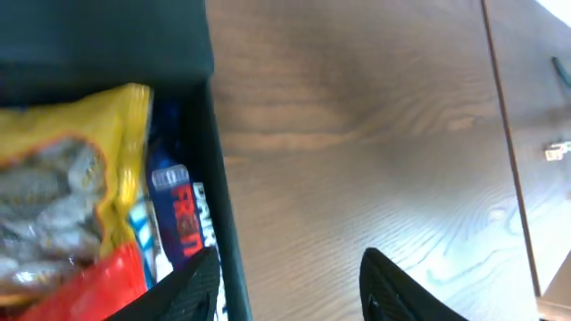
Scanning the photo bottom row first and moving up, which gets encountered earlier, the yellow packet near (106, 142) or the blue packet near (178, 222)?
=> the blue packet
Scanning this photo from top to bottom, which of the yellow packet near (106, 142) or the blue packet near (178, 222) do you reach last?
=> the blue packet
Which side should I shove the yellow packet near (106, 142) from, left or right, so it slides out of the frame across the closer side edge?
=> right
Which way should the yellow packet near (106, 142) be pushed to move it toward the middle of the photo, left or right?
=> right
